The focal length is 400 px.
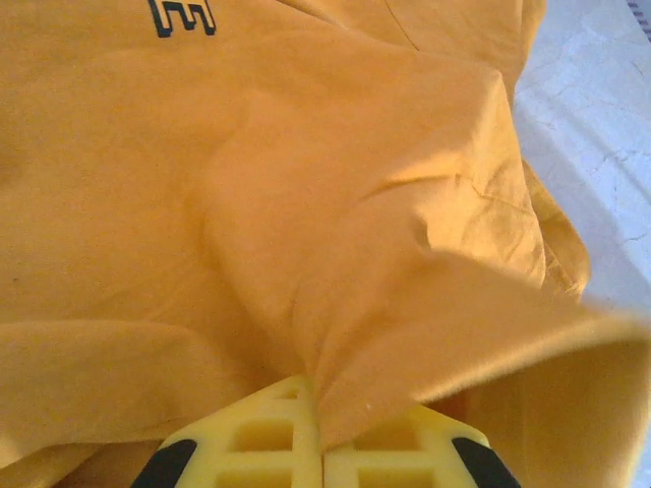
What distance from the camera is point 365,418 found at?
0.212ft

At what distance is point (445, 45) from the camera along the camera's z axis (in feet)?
0.818

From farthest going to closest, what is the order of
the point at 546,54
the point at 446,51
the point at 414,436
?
the point at 546,54 > the point at 446,51 > the point at 414,436

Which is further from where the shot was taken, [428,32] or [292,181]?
[428,32]

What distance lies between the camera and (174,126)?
0.153 m

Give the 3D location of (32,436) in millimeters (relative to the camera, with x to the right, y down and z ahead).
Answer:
(-76, 50, 104)

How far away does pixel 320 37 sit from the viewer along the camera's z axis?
7.05 inches

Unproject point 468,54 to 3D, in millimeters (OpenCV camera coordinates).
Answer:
(95, -123, 254)

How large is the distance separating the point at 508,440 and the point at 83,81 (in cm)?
18.0

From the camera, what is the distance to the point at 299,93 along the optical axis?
17.4 cm

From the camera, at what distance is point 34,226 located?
125mm

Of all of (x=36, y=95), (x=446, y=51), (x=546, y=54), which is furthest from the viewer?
(x=546, y=54)

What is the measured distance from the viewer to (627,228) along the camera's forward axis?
1.004 ft

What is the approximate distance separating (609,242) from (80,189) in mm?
333

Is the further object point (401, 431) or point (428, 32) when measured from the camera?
point (428, 32)

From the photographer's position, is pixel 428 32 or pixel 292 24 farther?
pixel 428 32

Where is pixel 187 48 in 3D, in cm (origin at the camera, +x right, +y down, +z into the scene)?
(-5.3, -7.9, 15.9)

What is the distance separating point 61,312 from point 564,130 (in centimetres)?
34.3

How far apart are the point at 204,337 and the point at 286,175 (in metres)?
0.065

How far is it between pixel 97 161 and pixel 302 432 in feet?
0.400

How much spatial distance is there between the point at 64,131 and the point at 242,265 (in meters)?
0.077

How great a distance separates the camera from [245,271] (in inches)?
5.17

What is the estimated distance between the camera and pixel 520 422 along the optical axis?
111 mm
